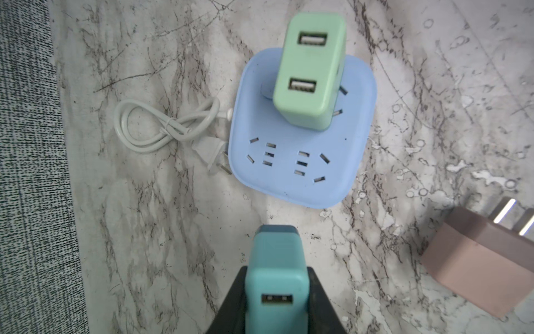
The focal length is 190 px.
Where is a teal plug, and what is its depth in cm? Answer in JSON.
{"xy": [277, 280], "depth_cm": 7.2}
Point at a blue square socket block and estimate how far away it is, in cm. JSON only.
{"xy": [293, 162], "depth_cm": 13.2}
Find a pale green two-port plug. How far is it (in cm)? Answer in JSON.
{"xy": [308, 79], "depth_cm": 8.0}
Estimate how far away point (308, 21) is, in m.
0.079
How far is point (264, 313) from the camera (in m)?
0.074
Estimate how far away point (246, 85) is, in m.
0.139
